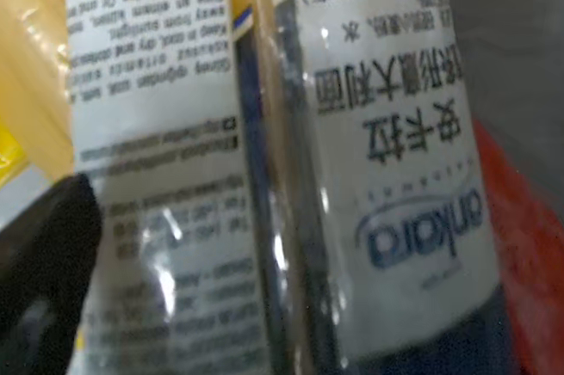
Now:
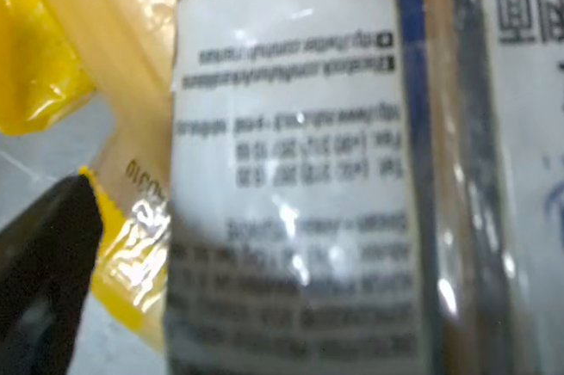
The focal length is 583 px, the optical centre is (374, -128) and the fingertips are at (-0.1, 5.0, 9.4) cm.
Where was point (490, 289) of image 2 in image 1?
[316, 304]
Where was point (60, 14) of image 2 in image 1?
out of view
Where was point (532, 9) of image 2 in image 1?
[342, 83]
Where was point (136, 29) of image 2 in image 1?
[55, 113]
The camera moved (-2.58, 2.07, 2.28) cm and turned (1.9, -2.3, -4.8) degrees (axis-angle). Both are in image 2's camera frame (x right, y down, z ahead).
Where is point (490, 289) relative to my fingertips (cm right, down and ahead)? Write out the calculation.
Same point in image 1: (316, 304)
Lens distortion: small
Corrected for the turn = (316, 304) rotated by (-1.9, 2.3, 4.8) degrees = (301, 327)
Parallax in x = 301 - 490 = -189 px
Pixels from centre = 301 - 374 = -73 px
Depth = (focal length * move right - pixels from centre * move ahead) / parallax = (583 * (-2.58) - (-73) * 2.28) / (-189) = (-1504.14 - (-166.44)) / (-189) = -1337.7 / (-189) = 7.1 cm
Right of the camera ~ 1.4 cm
Down from the camera ~ 4.7 cm
Offset = (right, down, depth) - fingertips = (1.4, 4.7, 7.1) - (-0.1, 5.0, 9.4) = (1.5, -0.3, -2.3) cm
Between the fingers? maybe
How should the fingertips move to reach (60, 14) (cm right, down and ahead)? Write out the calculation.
Same point in image 1: out of view, so can't triangulate
Depth by eye ~ 11.5 cm
Right of the camera ~ -6.2 cm
Down from the camera ~ 2.6 cm
Offset = (right, down, depth) - fingertips = (-6.2, 2.6, 11.5) - (-0.1, 5.0, 9.4) = (-6.1, -2.4, 2.1) cm
Between the fingers? no
